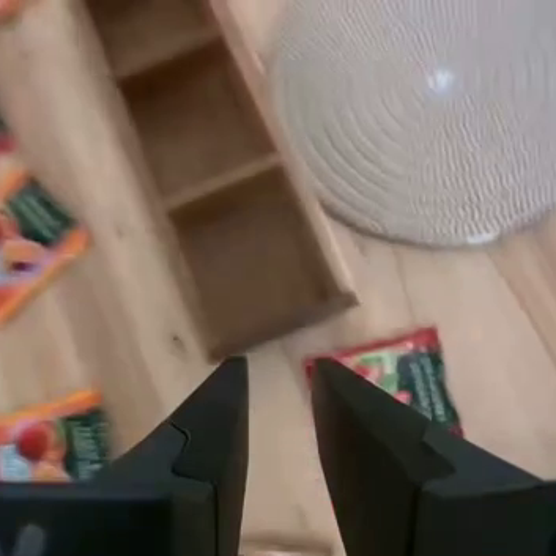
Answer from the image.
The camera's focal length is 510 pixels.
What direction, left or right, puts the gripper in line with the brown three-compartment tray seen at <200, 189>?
Left.
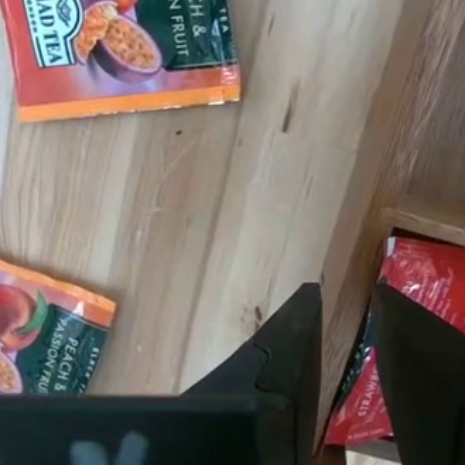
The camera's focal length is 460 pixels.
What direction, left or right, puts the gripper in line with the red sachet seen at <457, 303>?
Right.
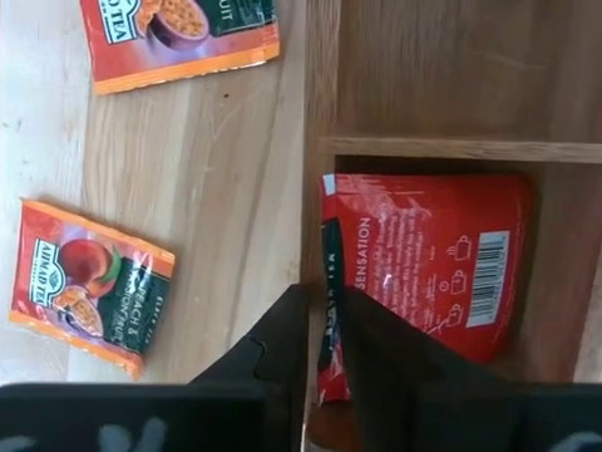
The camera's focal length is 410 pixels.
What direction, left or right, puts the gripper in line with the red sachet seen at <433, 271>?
Right.
